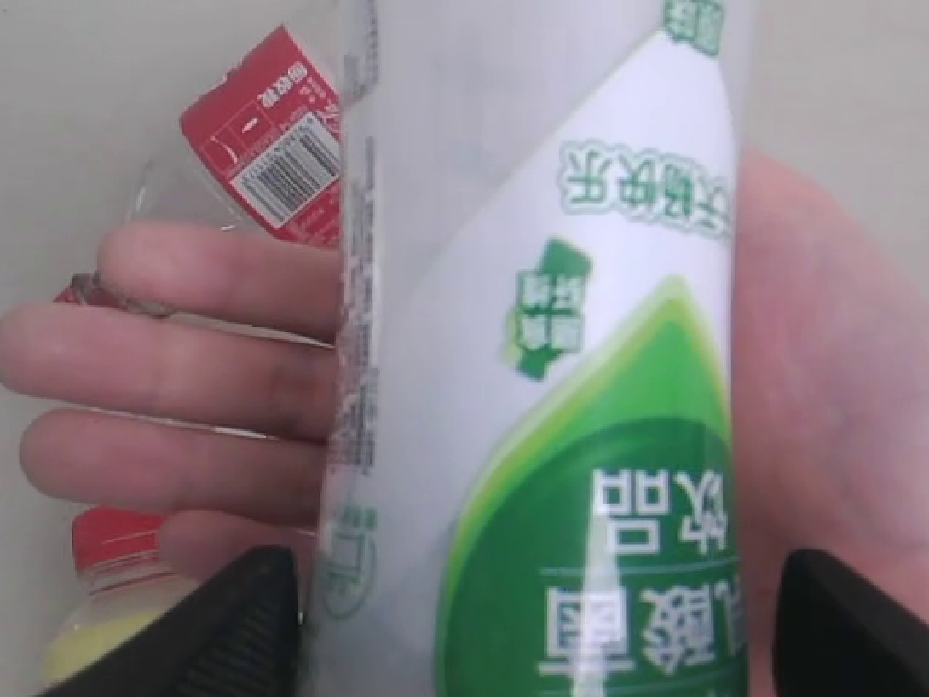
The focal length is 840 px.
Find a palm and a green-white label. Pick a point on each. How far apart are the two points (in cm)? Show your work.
Palm: pixel (863, 392), depth ≈ 13.6 cm
Green-white label: pixel (556, 428), depth ≈ 9.2 cm
Gap across the image ≈ 5.1 cm
Depth gap = 13.6 - 9.2 = 4.4 cm
Straight-line distance = √(gap across the image² + depth gap²) = √(5.1² + 4.4²) = 6.7 cm
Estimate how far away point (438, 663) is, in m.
0.091
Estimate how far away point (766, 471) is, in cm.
14.4
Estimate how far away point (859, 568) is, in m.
0.138
